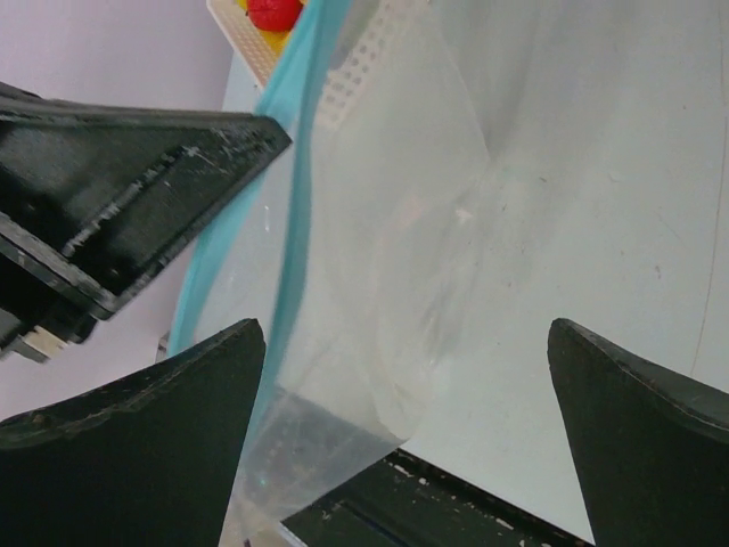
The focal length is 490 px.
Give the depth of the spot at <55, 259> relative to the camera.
6.2 in

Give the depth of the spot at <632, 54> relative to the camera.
12.9 in

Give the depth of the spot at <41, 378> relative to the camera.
27.7 in

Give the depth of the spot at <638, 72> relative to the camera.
12.7 in

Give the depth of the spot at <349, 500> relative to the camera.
18.2 in

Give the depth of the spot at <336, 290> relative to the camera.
19.9 in

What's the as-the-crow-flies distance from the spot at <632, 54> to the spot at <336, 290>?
12.9 in

